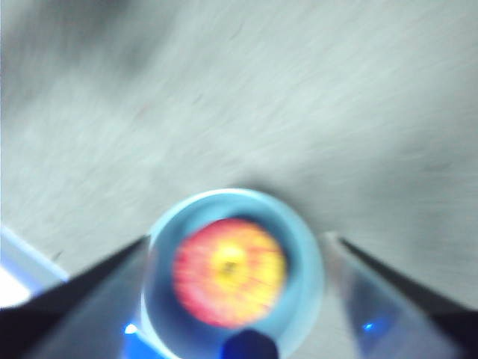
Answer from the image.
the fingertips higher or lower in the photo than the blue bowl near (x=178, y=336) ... Higher.
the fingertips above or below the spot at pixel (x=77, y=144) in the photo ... Below.
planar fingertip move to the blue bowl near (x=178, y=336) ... Left: 4.5 centimeters; down: 11.1 centimeters.
